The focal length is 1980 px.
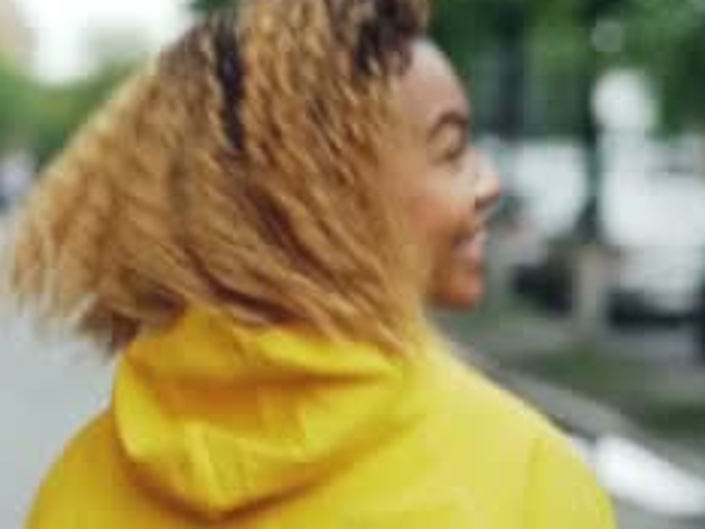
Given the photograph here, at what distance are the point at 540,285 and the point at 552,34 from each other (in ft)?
26.6

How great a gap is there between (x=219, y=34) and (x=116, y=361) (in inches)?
12.6

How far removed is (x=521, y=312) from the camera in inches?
781

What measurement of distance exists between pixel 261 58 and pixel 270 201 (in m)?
0.11

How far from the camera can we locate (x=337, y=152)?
1.50 m

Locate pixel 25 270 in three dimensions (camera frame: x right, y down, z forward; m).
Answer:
(-0.28, 0.01, 1.66)

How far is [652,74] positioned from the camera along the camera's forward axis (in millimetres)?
11181

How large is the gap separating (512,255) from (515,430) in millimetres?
21907

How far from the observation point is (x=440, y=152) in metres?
1.57

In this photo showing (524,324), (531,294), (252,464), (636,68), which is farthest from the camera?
(531,294)

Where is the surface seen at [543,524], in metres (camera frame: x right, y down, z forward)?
(0.14, 0.19, 1.50)

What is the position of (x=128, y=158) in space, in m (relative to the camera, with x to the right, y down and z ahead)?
(-0.18, -0.09, 1.58)

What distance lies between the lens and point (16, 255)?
5.51ft

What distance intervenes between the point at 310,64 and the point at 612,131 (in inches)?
606

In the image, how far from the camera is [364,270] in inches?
59.8

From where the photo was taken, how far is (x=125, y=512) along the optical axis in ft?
5.19

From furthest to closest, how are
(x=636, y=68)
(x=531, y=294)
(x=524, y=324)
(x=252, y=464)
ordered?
1. (x=531, y=294)
2. (x=524, y=324)
3. (x=636, y=68)
4. (x=252, y=464)

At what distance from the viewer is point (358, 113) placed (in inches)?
59.4

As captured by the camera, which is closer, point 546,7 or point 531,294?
point 546,7

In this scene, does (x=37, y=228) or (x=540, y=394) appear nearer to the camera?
(x=37, y=228)

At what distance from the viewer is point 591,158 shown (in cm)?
1623

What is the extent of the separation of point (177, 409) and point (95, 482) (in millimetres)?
117
